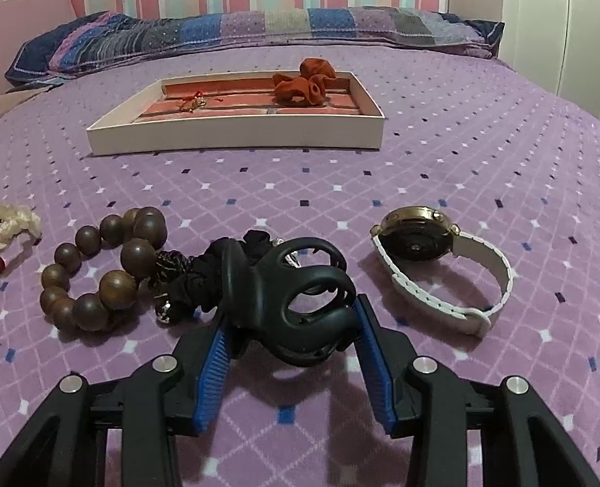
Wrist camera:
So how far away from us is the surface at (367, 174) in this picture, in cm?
I'd estimate 27.2 cm.

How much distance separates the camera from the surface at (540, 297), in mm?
About 152 mm.

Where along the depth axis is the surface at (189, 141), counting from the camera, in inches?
It's about 12.2 in away.

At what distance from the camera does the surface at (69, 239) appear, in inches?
Somewhere near 7.9 in.

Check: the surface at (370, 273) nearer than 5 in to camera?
no

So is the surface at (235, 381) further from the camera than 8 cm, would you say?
yes

